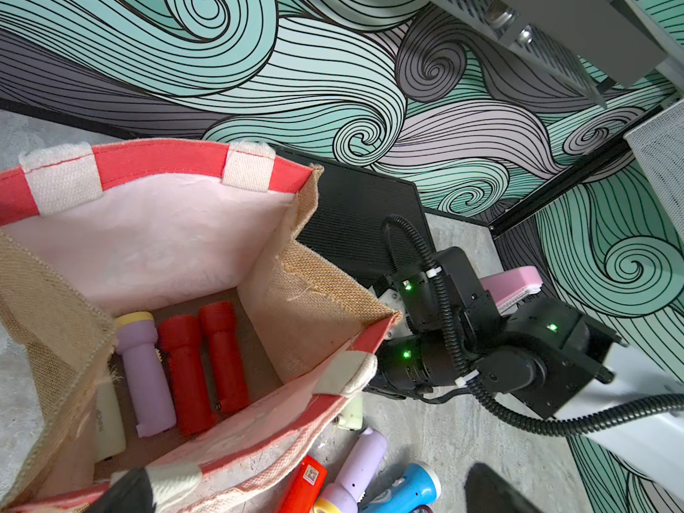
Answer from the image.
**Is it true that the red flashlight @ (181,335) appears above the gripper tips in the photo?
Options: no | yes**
yes

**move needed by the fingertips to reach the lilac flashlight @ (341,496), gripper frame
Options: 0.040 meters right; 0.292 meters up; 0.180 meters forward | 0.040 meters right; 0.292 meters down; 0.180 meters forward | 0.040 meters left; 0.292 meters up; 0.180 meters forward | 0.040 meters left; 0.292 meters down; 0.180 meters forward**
0.040 meters right; 0.292 meters down; 0.180 meters forward

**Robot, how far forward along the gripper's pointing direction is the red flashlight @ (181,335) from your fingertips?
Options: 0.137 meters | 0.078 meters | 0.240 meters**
0.240 meters

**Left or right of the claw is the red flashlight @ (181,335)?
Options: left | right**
left

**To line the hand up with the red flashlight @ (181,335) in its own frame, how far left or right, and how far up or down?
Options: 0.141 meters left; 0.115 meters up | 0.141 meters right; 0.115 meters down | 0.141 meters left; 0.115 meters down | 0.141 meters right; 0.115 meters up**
0.141 meters left; 0.115 meters down

